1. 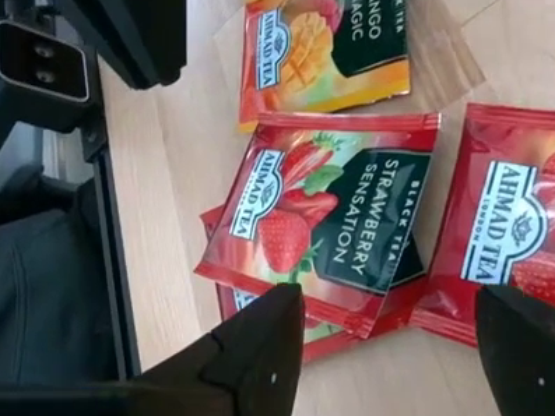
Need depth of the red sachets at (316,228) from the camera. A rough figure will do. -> 14 centimetres
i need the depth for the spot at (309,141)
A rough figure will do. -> 16 centimetres
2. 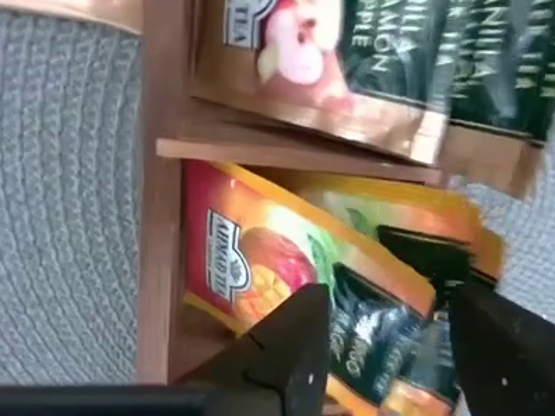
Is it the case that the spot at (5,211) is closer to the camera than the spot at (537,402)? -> no
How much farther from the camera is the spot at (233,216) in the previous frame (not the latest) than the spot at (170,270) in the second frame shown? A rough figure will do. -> 5 centimetres
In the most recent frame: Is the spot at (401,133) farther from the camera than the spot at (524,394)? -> yes
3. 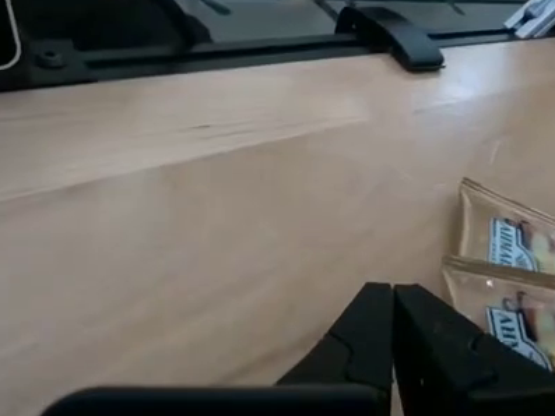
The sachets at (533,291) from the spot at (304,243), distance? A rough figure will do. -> 7 centimetres
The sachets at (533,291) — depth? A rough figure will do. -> 13 centimetres
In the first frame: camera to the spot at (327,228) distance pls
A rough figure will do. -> 14 centimetres
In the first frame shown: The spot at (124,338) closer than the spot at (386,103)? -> no
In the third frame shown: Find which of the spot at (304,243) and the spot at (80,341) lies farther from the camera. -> the spot at (304,243)
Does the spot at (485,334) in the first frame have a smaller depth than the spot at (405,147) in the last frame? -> yes
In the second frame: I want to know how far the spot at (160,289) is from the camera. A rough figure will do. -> 12 centimetres
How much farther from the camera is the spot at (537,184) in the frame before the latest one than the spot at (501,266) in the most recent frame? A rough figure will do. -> 4 centimetres
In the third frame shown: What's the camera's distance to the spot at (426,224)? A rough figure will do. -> 15 centimetres
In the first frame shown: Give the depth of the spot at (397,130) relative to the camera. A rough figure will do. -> 14 centimetres
